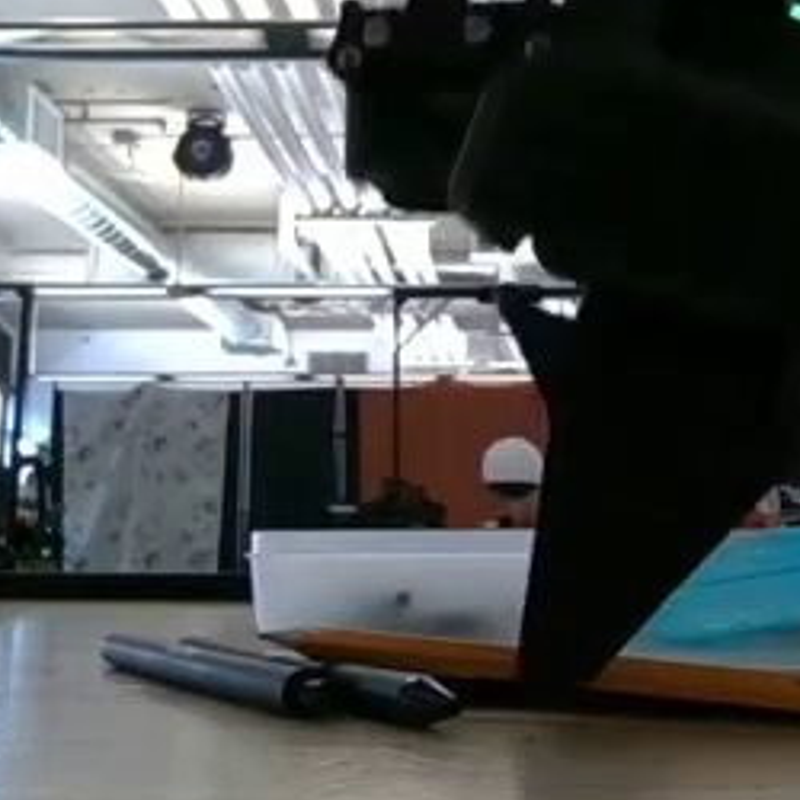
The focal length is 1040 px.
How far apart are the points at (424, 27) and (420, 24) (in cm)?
0.1
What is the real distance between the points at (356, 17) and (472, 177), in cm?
7.4
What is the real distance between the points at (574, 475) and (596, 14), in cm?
8.7
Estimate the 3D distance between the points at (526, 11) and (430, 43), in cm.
1.9
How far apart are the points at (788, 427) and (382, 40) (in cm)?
9.7
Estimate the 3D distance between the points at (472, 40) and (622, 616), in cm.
10.5
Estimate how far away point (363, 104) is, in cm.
20.3
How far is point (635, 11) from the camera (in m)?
0.191
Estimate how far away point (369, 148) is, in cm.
20.2
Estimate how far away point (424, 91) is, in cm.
19.0
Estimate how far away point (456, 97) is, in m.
0.193
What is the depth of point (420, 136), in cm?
20.0
